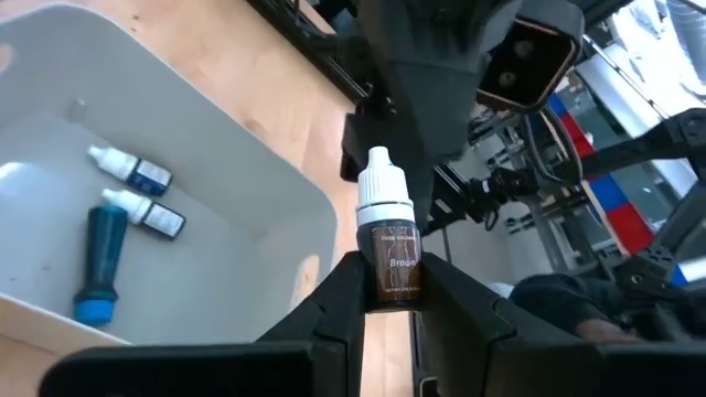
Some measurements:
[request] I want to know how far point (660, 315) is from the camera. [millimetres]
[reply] ~542 mm
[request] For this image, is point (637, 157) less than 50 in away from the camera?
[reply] yes
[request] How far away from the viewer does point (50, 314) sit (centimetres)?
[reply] ~14.0 cm
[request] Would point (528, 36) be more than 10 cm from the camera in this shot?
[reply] yes
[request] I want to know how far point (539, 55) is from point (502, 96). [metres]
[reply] ~0.027 m
